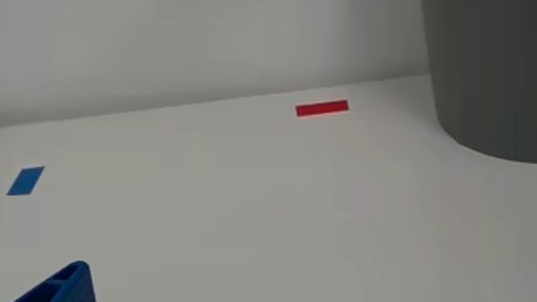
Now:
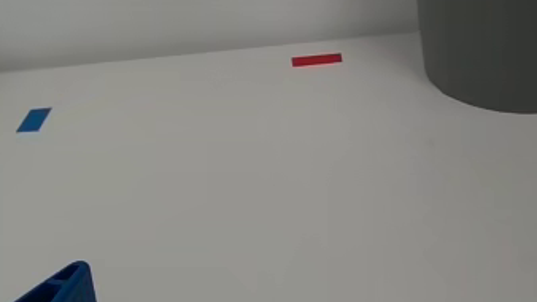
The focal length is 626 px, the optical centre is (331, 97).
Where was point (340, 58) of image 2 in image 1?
[347, 105]
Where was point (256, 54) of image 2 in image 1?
[259, 103]
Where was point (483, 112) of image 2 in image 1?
[499, 162]
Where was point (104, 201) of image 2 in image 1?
[99, 268]
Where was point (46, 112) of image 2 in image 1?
[39, 171]
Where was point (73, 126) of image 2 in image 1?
[69, 184]
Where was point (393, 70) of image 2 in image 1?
[402, 118]
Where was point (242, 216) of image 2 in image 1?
[247, 285]
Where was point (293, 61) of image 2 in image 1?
[297, 109]
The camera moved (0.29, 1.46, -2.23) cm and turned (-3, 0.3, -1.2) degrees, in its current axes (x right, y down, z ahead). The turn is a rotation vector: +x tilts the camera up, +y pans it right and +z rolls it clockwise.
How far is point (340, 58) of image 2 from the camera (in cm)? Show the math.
In image 1: (347, 105)
Lens distortion: small
Without the rotation = (347, 105) rotated by (3, -0.3, 1.2) degrees = (344, 73)
Parallax in y = 73 - 58 = 15 px
Pixels from centre = 73 - 97 = -24 px
Depth = (focal length * move down - pixels from centre * move ahead) / parallax = (626 * 1.46 - (-24) * (-2.23)) / 15 = (913.96 - 53.52) / 15 = 860.44 / 15 = 57.4 cm
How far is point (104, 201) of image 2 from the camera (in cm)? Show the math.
In image 1: (99, 268)
Lens distortion: small
Without the rotation = (99, 268) rotated by (3, -0.3, 1.2) degrees = (95, 229)
Parallax in y = 229 - 201 = 28 px
Pixels from centre = 229 - 97 = 132 px
Depth = (focal length * move down - pixels from centre * move ahead) / parallax = (626 * 1.46 - 132 * (-2.23)) / 28 = (913.96 - (-294.36)) / 28 = 1208.32 / 28 = 43.2 cm
